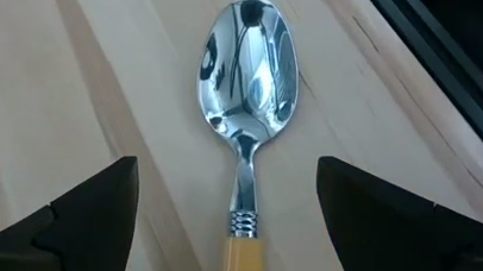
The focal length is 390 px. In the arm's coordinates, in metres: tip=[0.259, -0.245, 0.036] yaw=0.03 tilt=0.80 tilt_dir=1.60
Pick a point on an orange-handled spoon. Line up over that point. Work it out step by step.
Orange-handled spoon: at (248, 127)
Where the gripper would land: (220, 203)
Offset right in the picture ≈ 0.011 m
Offset up in the picture ≈ 0.025 m
Picture right, in the arm's axes = (cos(yaw), sin(yaw)) = (cos(0.03), sin(0.03)) = (1.000, 0.030)
Picture up, in the arm's axes = (-sin(yaw), cos(yaw)) = (-0.030, 1.000)
Move = offset right * picture right + offset up * picture up = 0.011 * (1.000, 0.030) + 0.025 * (-0.030, 1.000) = (0.010, 0.025) m
Target = tip + move = (0.259, -0.245) + (0.010, 0.025) = (0.269, -0.220) m
Distance to move = sqrt(0.010^2 + 0.025^2) = 0.027 m
Lined up before the move (within 0.02 m)? 0.027 >= 0.02, so no
